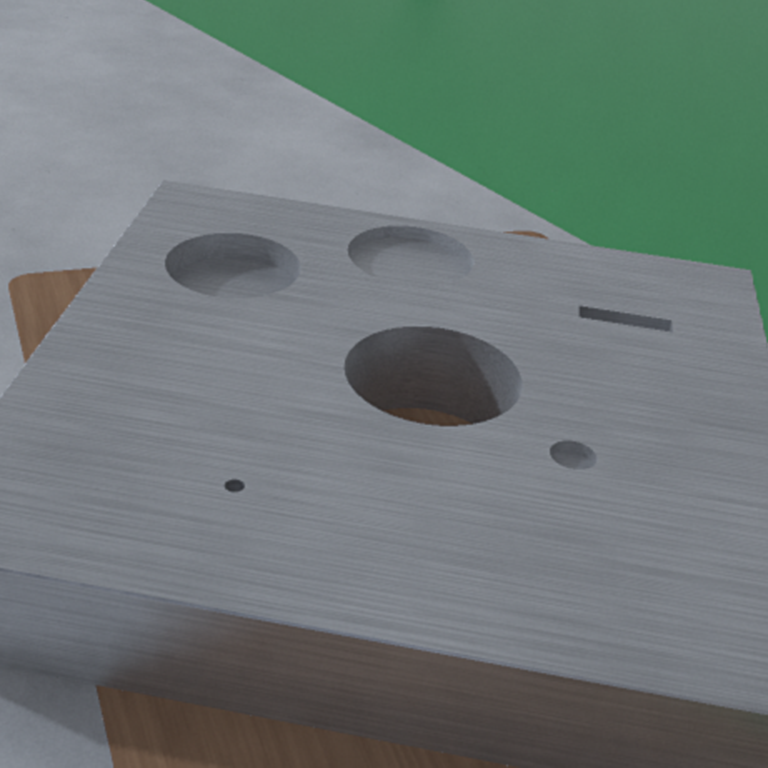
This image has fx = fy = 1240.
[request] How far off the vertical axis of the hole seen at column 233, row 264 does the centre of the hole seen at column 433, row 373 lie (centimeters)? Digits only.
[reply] 7.9
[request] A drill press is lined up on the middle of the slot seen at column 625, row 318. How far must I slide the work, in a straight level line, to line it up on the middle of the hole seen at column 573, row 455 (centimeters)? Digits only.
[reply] 7.5
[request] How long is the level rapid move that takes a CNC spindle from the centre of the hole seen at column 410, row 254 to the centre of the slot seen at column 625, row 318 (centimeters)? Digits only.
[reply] 7.1
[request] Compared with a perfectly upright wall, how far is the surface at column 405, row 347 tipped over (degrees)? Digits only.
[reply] 0
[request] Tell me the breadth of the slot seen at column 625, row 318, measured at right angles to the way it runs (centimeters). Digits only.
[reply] 0.7
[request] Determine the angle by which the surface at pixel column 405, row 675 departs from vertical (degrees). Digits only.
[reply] 0
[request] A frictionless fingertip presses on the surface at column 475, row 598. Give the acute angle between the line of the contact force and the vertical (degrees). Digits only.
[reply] 0
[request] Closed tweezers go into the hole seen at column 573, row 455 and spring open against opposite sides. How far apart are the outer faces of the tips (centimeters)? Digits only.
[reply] 1.2
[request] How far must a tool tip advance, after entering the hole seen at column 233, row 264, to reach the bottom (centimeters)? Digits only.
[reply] 0.9
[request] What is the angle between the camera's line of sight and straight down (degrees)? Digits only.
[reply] 56
